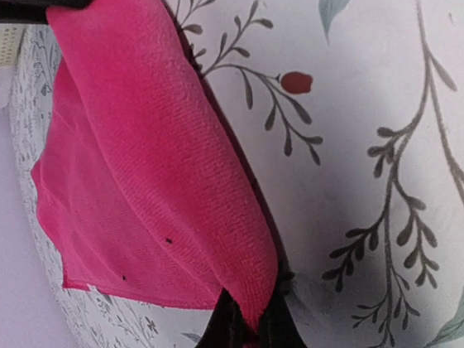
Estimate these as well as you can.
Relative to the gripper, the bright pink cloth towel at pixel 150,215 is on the left.
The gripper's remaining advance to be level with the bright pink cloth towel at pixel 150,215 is 0.6 cm.
